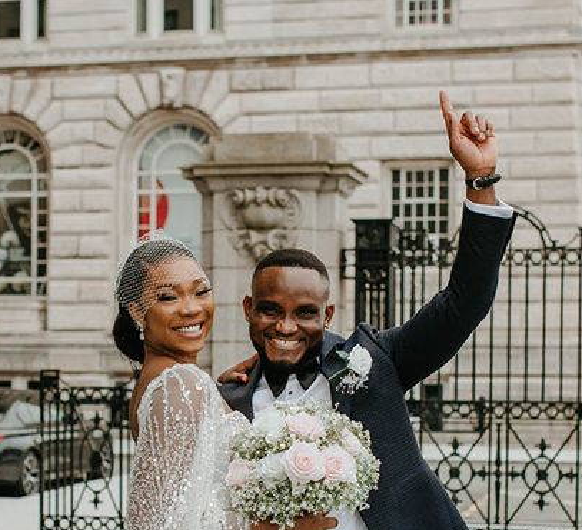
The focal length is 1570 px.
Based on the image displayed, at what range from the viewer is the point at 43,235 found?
33484mm

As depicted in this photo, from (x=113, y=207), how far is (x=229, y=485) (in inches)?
1125

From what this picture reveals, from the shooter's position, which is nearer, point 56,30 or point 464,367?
point 464,367

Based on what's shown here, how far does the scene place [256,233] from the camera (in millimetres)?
14606

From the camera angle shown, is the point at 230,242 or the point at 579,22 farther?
the point at 579,22

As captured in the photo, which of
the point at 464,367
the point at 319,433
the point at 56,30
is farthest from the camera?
the point at 56,30

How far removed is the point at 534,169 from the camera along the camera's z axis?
100ft

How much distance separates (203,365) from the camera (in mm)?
15149

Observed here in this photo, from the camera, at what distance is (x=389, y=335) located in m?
4.73

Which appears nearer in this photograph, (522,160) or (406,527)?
(406,527)

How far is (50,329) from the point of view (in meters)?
32.4

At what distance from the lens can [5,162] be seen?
3391 cm

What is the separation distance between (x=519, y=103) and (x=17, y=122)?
1068 centimetres

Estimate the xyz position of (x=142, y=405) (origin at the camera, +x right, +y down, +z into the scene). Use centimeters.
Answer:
(-42, 40, 447)

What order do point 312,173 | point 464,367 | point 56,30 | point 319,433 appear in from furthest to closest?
1. point 56,30
2. point 464,367
3. point 312,173
4. point 319,433

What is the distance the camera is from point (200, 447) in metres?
4.37

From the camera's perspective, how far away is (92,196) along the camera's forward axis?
32626 millimetres

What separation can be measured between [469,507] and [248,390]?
12.5m

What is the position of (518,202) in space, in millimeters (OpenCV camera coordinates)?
(4405, -1221, 30518)

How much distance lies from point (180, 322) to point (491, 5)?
2726 centimetres

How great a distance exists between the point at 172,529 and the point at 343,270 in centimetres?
1057

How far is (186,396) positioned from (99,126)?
94.1ft

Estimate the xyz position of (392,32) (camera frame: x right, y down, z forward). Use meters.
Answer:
(2.04, -4.68, 31.44)
